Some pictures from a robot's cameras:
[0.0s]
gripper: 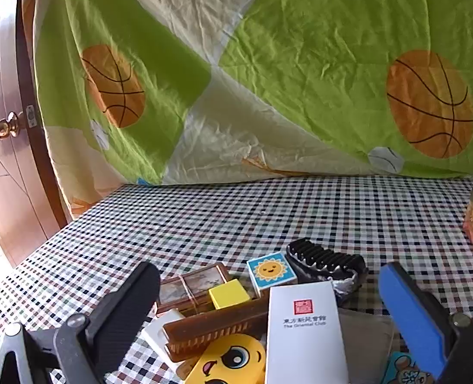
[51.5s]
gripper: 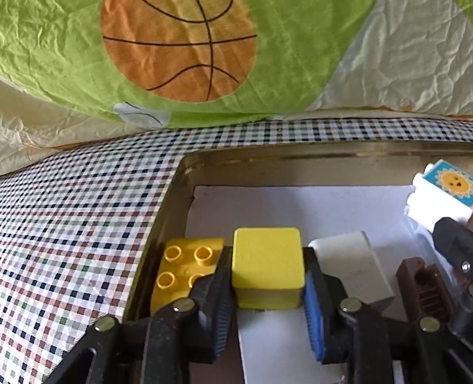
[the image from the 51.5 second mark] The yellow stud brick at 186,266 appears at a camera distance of one hundred twenty-one millimetres.
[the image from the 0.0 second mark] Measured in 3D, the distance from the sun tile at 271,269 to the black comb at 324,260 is forty-four millimetres.
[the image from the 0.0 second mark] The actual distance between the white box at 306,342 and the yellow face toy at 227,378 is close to fifty millimetres.
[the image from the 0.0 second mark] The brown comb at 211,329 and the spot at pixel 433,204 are three hundred twenty-four millimetres apart.
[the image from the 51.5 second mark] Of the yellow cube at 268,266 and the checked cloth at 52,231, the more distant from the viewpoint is the checked cloth.
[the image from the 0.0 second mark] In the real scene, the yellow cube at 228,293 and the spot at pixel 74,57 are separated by five hundred seven millimetres, point to point.
